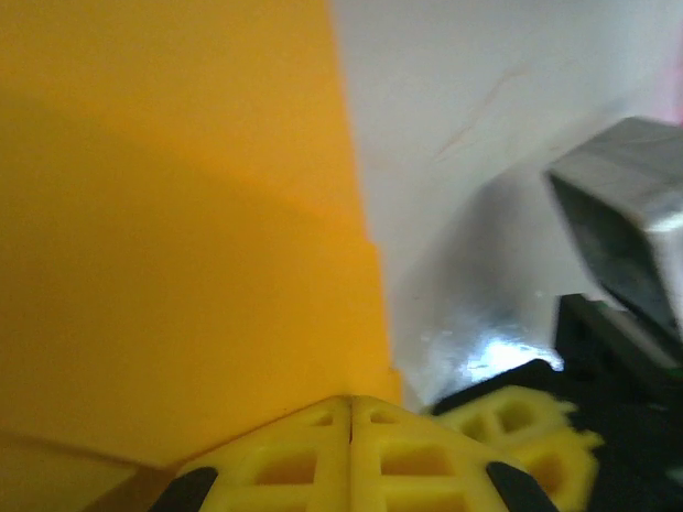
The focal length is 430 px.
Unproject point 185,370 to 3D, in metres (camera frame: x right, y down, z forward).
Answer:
(-0.025, 0.019, 0.071)

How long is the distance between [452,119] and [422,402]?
0.276 ft

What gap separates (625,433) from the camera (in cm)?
10.3

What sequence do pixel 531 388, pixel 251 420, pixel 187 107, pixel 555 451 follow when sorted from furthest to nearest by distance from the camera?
1. pixel 531 388
2. pixel 555 451
3. pixel 251 420
4. pixel 187 107

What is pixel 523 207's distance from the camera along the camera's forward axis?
0.146m

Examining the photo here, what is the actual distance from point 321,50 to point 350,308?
0.172 ft

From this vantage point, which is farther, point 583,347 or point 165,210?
point 583,347

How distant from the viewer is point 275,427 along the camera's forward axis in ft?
0.250

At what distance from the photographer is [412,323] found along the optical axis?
0.117 metres

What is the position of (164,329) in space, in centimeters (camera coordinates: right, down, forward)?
(-2.7, 1.1, 6.6)

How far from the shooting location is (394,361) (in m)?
0.116

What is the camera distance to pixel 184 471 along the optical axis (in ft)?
0.209

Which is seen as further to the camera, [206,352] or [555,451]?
[555,451]

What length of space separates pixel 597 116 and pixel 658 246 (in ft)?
0.372

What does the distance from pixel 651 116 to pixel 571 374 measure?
0.566 ft

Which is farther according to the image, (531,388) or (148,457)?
(531,388)

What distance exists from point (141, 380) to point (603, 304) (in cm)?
14.1

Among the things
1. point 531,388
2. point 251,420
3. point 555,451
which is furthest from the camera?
point 531,388

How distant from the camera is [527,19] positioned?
0.115 metres

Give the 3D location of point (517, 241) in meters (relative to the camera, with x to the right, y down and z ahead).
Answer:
(0.061, -0.005, 0.150)

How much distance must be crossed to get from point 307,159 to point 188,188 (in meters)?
0.023

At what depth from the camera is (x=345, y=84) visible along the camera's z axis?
79 millimetres

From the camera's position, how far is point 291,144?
0.244 feet
